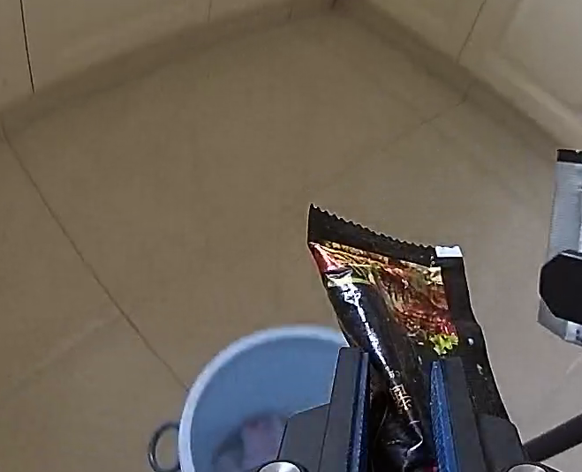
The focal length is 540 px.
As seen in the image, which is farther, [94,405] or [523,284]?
[523,284]

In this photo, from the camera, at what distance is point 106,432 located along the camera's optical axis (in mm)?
814

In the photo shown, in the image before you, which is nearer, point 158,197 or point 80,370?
point 80,370

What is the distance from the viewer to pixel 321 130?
127.7 cm

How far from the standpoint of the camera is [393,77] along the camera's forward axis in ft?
4.728

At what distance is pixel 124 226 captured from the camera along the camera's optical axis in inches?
41.28

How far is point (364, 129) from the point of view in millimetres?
1299

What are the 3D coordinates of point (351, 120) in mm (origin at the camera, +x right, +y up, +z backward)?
(136, 270, -1311)

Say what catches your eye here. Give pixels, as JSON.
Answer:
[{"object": "light blue trash bin", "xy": [237, 407]}]

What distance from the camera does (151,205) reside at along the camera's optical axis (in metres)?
1.086

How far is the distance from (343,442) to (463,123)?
138.9cm

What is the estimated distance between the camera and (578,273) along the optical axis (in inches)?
5.35

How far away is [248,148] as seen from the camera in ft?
3.977

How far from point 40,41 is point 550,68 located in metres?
1.127

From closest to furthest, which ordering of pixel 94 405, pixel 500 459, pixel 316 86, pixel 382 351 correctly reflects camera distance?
1. pixel 500 459
2. pixel 382 351
3. pixel 94 405
4. pixel 316 86

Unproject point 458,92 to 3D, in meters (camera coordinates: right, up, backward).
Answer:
(0.441, 0.389, -1.446)

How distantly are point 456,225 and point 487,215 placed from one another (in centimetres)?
9.1

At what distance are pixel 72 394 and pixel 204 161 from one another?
55.0cm
